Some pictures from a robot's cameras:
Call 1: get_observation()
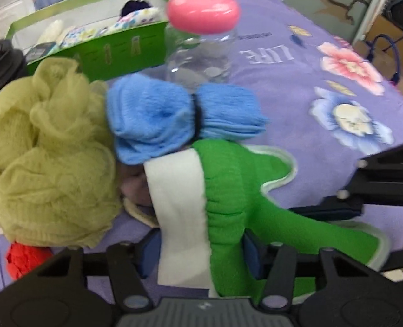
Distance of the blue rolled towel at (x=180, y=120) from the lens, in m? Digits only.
0.151

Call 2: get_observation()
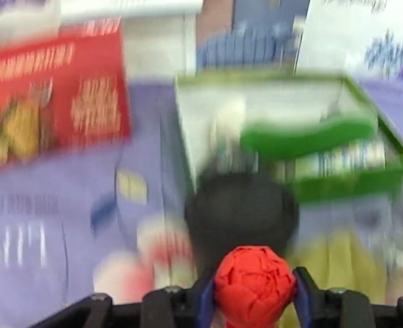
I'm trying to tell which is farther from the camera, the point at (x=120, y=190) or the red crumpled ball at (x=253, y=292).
point at (x=120, y=190)

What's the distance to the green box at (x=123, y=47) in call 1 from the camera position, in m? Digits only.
0.252

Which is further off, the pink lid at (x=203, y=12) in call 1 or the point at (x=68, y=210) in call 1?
pink lid at (x=203, y=12) in call 1

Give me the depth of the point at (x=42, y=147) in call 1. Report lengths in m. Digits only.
0.105

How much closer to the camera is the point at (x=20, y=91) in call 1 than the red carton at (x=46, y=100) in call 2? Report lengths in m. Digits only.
0.306

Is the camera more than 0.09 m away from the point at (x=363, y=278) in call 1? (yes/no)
no

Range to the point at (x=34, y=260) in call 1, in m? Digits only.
0.126

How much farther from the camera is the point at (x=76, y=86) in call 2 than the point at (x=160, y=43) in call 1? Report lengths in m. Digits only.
0.129

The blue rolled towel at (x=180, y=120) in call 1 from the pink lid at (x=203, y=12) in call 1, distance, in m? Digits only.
0.098

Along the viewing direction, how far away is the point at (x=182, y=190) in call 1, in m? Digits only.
0.143

